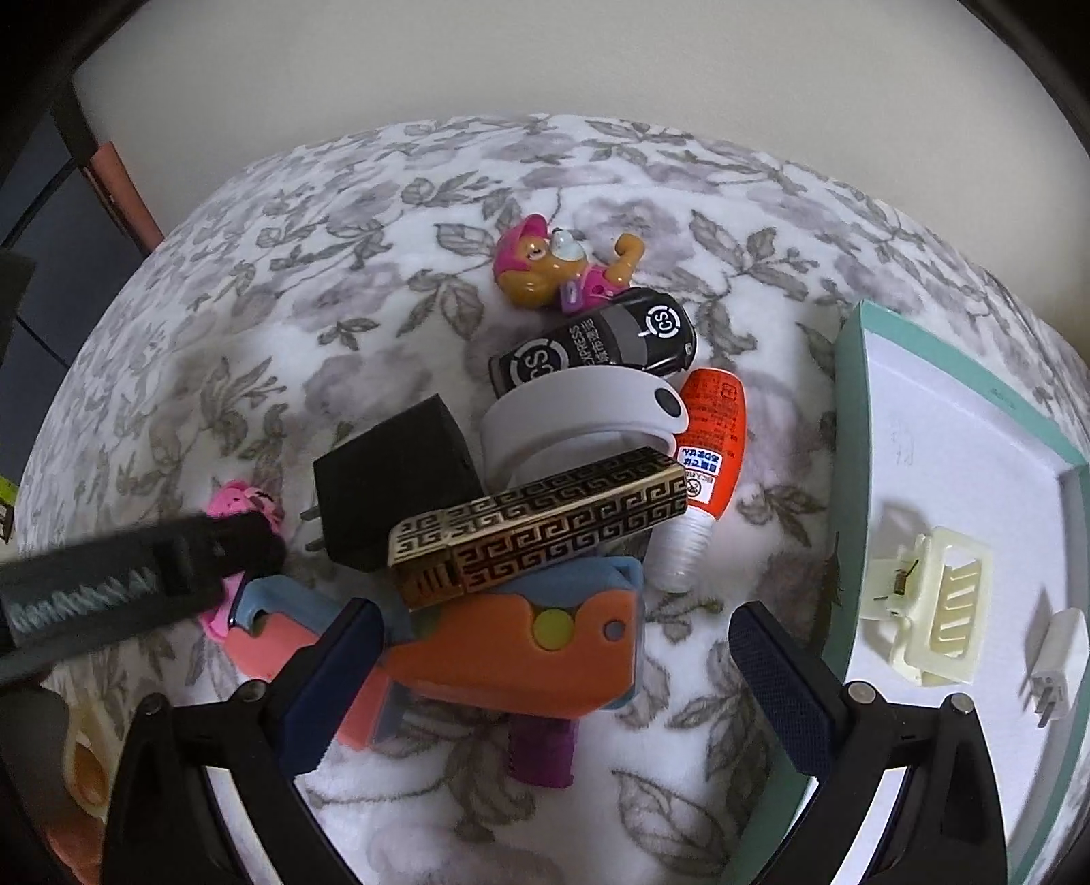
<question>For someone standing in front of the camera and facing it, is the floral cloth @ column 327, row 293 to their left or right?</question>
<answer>right</answer>
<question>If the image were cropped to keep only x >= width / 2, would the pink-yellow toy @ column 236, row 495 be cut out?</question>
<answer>yes</answer>
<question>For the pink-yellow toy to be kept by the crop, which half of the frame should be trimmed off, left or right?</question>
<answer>right</answer>
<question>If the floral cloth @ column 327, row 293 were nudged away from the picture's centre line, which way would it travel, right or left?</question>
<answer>left</answer>
